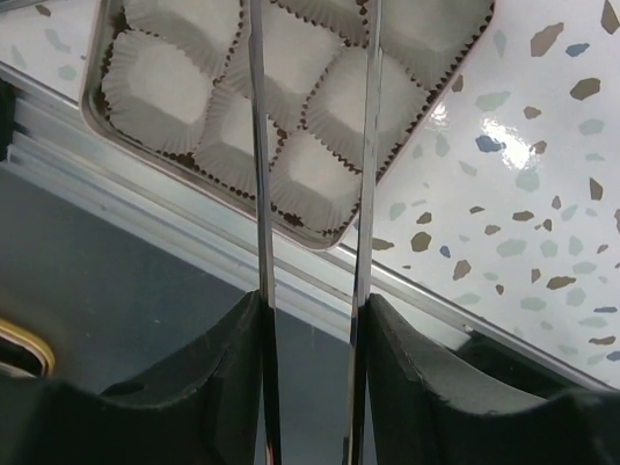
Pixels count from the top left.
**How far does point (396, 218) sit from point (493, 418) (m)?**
I get 0.303 m.

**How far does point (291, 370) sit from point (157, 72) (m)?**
I get 0.294 m.

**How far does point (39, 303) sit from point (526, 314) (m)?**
I get 0.469 m.

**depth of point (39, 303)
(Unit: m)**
Roughly 0.472 m.

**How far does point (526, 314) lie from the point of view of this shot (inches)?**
Roughly 14.4 in.

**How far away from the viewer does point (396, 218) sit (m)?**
It's 0.341 m away.

